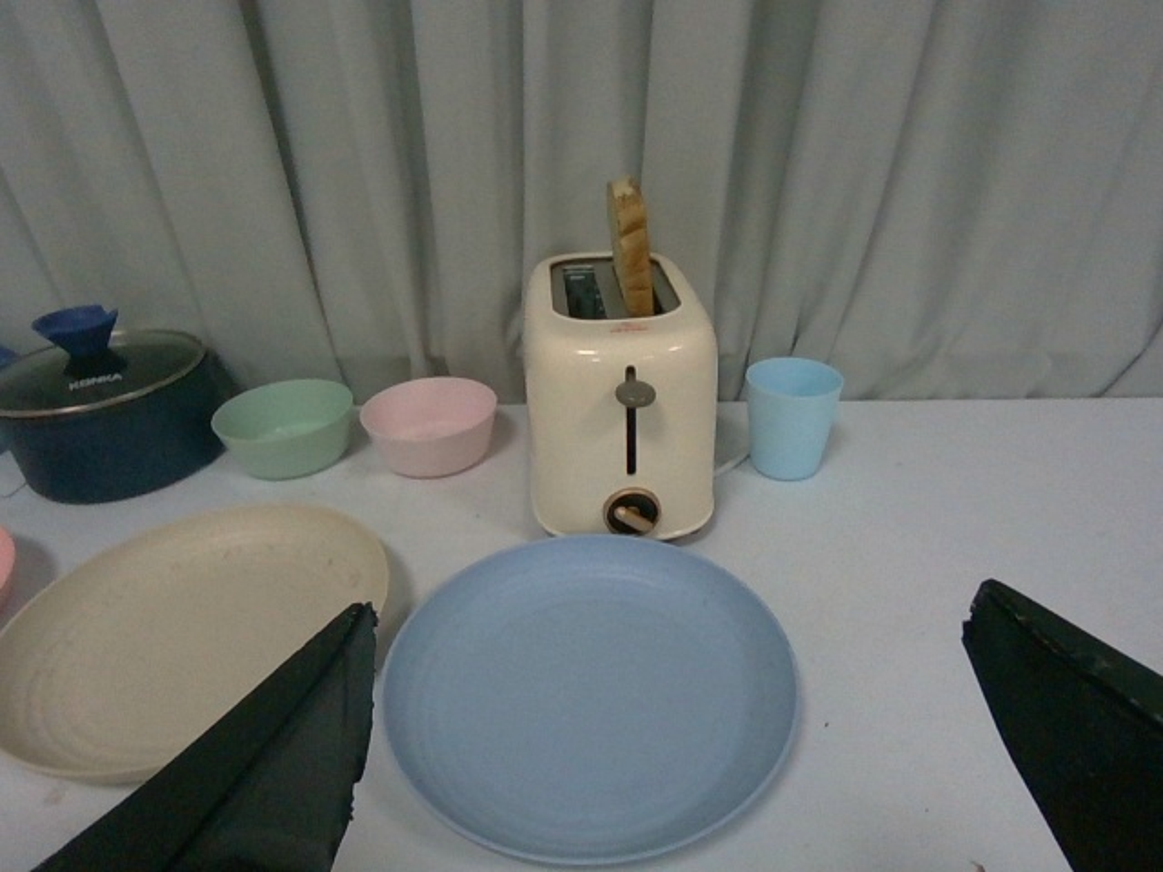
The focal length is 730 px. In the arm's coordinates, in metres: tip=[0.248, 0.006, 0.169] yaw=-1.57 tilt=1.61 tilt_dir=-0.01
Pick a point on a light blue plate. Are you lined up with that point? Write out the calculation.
Light blue plate: at (591, 691)
Going straight down, the gripper lands: below the image
Gap right in the image ≈ -0.010 m
Gap up in the image ≈ 0.219 m
Image right, in the arm's axes = (cos(yaw), sin(yaw)) = (cos(-1.57), sin(-1.57)) = (0.001, -1.000)
Image up, in the arm's axes = (-sin(yaw), cos(yaw)) = (1.000, 0.001)
Move = gap right × image right + gap up × image up = -0.010 × (0.001, -1.000) + 0.219 × (1.000, 0.001) = (0.219, 0.010) m
Goal = tip + move = (0.248, 0.006) + (0.219, 0.010) = (0.467, 0.016) m
Distance to move = √(0.219² + 0.010²) = 0.219 m
Lined up (within 0.02 m)? 0.219 ≥ 0.02, so no
